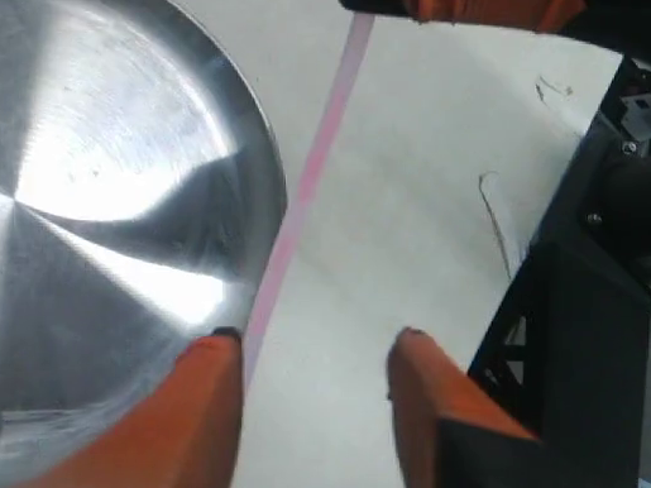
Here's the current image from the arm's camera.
the thin pink stick depth along approach from the jaw tips (millimeters)	312
vertical aim offset for the thin pink stick, gripper frame (millimeters)	38 up
lateral move to align with the thin pink stick (millimeters)	27 to the right
